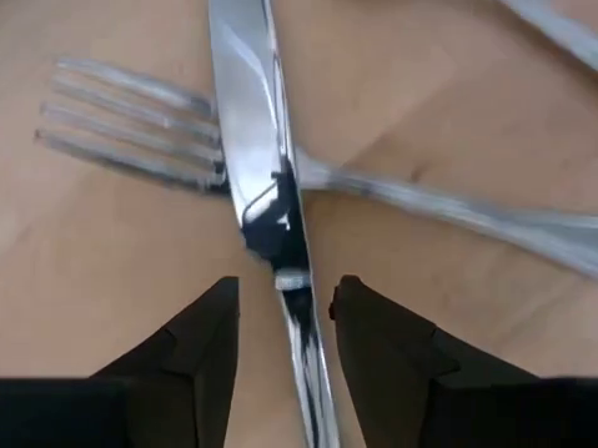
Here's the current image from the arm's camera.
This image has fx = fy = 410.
Project the centers of the table knife at pixel (270, 186) and the fork at pixel (132, 130) onto the image's horizontal axis. Which end of the resulting interval, left or right, comes from the table knife at pixel (270, 186)? right
To switch this shot from landscape to portrait, suppose you rotate it a quarter turn to the right, clockwise. Would the table knife at pixel (270, 186) then sit below or above the fork at pixel (132, 130)? below
